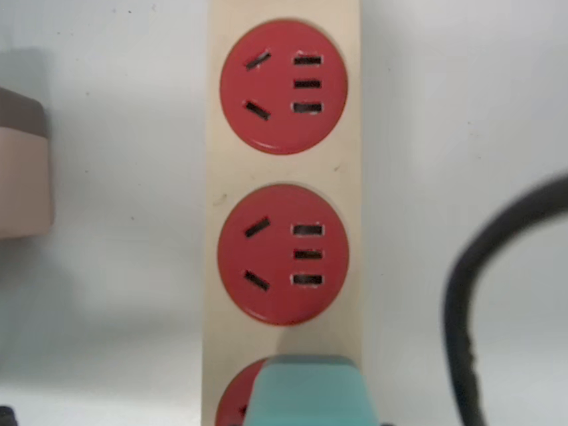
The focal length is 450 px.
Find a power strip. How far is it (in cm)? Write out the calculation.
Pixel: (285, 125)
Opposite edges: (206, 188), (361, 190)
Size in pixels = √((361 - 206)² + (190 - 188)²) = 155 px
Physical size ≈ 4.5 cm
Depth = focal length × physical size / size in pixels = 450 × 4.5 / 155 = 13.1 cm
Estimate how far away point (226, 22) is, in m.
0.133
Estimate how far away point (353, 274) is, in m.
0.124
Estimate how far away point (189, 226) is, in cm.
15.8
